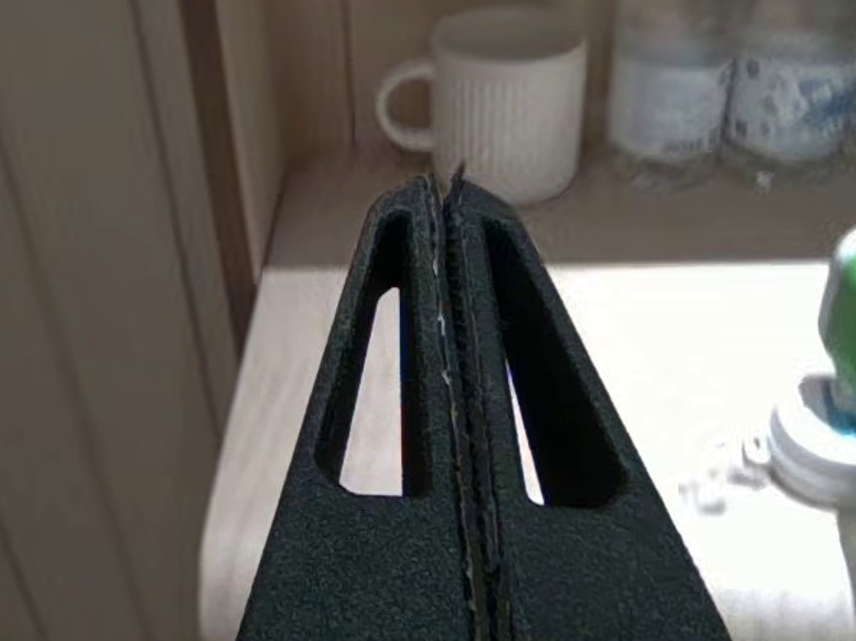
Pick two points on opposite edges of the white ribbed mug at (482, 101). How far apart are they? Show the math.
Real span ~ 12.1 cm
Edge pixels: (377, 93), (582, 109)
Apparent span = sqrt((582 - 377)**2 + (109 - 93)**2) = 206 px
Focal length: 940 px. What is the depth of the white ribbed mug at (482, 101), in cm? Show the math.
Distance = focal length * real span / apparent span = 940 * 12.1 / 206 = 55.2 cm
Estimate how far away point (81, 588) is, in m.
1.032
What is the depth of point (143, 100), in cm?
67.5
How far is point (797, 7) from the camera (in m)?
0.505
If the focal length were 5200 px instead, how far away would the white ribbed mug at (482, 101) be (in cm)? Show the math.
Distance = focal length * real span / apparent span = 5200 * 12.1 / 206 = 305.4 cm
